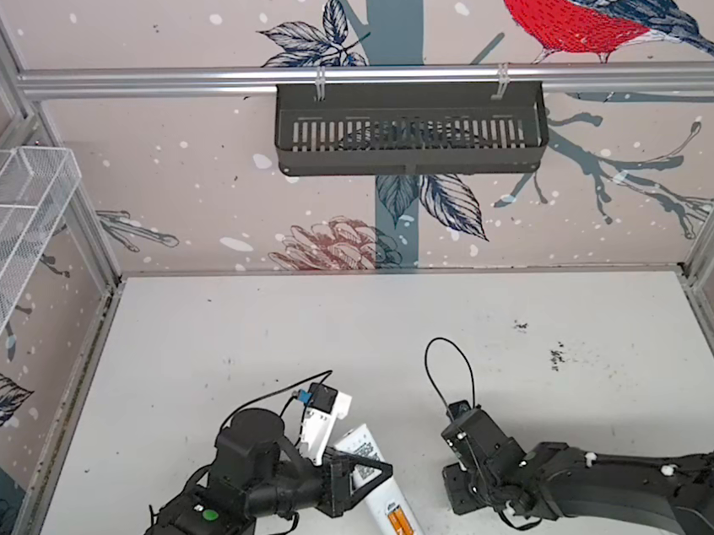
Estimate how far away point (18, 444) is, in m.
1.00
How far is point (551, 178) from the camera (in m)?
1.14
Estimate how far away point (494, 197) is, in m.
1.18
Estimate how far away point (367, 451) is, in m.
0.75
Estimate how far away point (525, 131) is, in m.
0.96
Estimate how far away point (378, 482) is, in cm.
75.5
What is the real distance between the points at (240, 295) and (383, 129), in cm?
42.9
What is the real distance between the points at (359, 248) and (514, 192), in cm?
32.5
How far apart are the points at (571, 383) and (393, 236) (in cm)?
44.8
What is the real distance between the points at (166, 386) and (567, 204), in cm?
82.0
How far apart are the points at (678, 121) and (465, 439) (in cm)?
69.4
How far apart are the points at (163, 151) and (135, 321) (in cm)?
32.8
